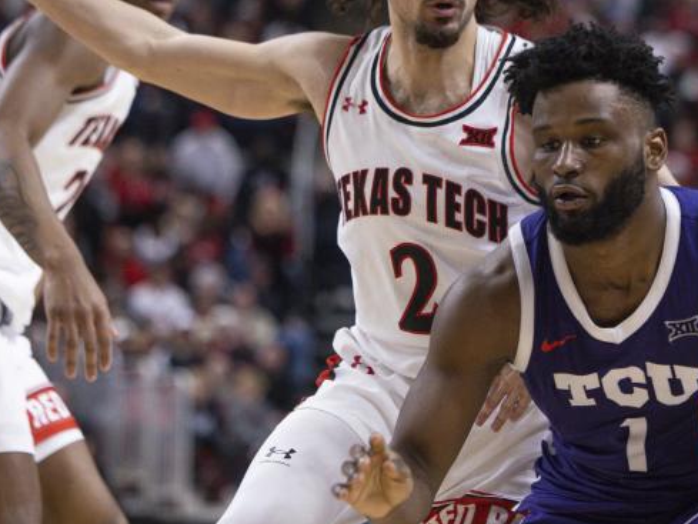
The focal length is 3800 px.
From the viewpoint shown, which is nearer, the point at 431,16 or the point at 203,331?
the point at 431,16

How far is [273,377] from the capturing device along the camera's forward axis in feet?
106

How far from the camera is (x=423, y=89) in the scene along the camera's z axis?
32.0 ft

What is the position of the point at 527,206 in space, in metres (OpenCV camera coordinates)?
(0.45, -0.14, 9.61)

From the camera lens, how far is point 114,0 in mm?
10315

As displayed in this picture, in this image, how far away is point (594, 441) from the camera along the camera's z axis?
8883 millimetres

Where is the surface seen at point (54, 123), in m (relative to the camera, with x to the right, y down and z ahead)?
(-0.85, -0.40, 11.04)

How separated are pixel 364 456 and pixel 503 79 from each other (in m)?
1.85

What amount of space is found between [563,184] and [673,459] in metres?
0.80

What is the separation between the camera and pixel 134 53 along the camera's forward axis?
10.1 metres

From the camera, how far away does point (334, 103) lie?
9877 mm

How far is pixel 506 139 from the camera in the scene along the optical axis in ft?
31.3

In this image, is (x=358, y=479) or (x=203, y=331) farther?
(x=203, y=331)

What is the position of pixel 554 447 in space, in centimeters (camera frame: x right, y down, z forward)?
(51, 46, 934)

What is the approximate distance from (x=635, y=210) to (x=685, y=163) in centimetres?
2534

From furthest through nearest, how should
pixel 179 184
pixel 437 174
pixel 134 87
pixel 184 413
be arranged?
pixel 179 184 > pixel 184 413 > pixel 134 87 > pixel 437 174

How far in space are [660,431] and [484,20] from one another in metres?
2.26

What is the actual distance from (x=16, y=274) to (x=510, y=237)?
261 cm

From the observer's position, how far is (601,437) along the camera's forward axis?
8836 millimetres

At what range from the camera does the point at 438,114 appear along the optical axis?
964cm

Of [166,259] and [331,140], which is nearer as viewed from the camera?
[331,140]

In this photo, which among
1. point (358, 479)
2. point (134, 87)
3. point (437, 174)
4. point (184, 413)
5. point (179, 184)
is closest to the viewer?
point (358, 479)

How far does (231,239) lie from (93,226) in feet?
4.49
